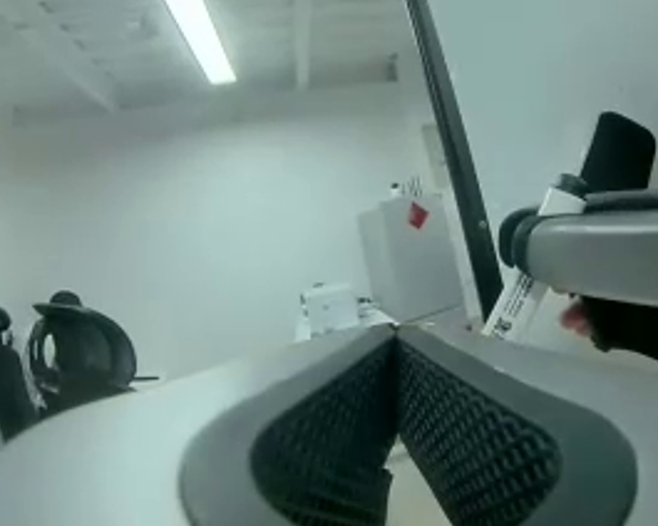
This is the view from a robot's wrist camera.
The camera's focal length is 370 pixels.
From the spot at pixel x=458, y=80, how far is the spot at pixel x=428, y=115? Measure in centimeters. Approximately 314.1 centimeters.
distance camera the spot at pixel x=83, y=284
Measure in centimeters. Approximately 312.2 centimeters.
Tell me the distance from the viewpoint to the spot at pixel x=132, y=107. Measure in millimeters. Approximately 3113 millimeters.
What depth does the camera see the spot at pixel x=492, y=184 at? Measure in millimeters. Approximately 272 millimeters.
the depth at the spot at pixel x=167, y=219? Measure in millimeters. Approximately 3135 millimeters.
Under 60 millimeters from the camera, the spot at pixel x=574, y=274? No.
